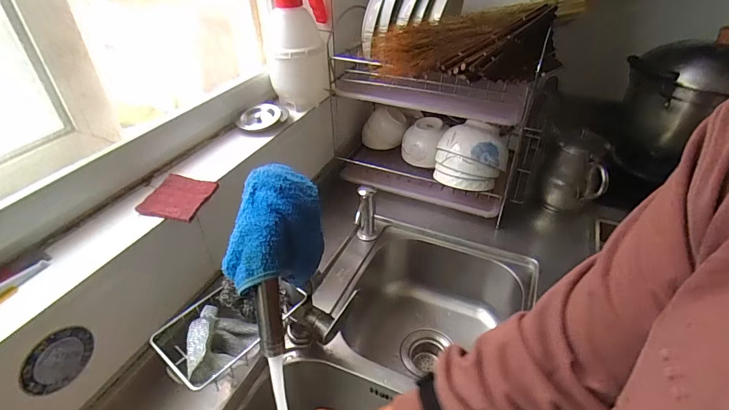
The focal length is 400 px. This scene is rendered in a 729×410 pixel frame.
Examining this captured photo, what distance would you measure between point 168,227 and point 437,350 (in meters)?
0.583

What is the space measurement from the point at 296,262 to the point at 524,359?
8.92 inches

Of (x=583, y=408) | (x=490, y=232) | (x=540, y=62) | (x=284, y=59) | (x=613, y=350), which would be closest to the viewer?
(x=613, y=350)

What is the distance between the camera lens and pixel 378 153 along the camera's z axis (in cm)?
98.7

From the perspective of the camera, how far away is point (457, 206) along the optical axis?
848 mm

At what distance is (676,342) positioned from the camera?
238 millimetres

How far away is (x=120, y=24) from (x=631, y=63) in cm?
129.9

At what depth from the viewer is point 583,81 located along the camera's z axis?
1.060 m

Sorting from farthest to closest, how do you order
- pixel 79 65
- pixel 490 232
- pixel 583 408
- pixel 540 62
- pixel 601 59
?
1. pixel 601 59
2. pixel 490 232
3. pixel 540 62
4. pixel 79 65
5. pixel 583 408

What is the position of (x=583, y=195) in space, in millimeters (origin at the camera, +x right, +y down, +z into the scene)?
(460, -21, 838)

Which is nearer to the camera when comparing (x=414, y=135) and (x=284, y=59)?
(x=284, y=59)

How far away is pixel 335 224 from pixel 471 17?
487mm

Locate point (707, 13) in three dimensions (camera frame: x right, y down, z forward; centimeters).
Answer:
(84.3, -47.0, 98.3)

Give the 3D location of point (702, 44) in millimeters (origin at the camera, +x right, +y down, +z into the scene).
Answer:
(762, -363, 901)

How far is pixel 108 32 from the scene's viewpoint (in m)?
1.104

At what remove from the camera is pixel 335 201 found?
891 millimetres

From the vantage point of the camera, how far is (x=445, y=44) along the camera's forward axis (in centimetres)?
66.2

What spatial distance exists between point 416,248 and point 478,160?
22.4cm

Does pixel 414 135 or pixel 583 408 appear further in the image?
pixel 414 135

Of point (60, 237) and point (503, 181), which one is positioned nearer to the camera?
point (60, 237)

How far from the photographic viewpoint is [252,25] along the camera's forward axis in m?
0.804

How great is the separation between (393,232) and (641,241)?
0.589 metres

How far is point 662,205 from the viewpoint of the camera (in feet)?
0.869
